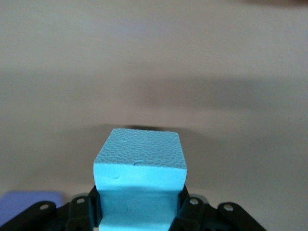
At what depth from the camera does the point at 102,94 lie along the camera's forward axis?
0.620ft

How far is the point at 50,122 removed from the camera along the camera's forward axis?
0.651ft

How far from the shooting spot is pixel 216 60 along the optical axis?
179 millimetres

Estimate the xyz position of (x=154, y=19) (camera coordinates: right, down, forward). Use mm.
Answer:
(-1, -88, 168)

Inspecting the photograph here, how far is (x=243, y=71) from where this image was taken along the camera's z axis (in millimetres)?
182

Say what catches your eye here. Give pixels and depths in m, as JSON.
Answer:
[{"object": "block", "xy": [140, 173], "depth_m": 0.114}]

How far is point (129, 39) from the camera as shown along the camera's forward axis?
17.4cm

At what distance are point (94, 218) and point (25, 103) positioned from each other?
0.144 metres

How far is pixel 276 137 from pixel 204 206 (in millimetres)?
142

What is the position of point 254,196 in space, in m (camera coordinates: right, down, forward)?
(0.121, 0.098, 0.226)

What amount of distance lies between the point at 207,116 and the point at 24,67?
0.191 m

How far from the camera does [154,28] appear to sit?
0.170m

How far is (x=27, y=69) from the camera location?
182 millimetres

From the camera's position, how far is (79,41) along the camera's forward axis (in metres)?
0.174

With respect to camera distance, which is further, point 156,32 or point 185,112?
point 185,112

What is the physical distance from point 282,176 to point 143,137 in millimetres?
178

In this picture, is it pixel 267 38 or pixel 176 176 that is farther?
pixel 267 38

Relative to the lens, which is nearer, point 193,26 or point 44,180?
point 193,26
